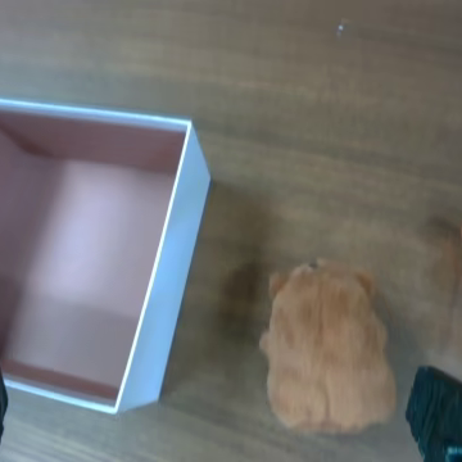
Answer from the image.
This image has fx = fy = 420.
Input: Is the brown plush toy positioned to the left or right of the gripper in this frame?
Output: right
Input: In gripper-forward terms, how far away is the brown plush toy from the tips (mm)? No need to be exact. Write numbers in words.
Output: one hundred thirteen millimetres
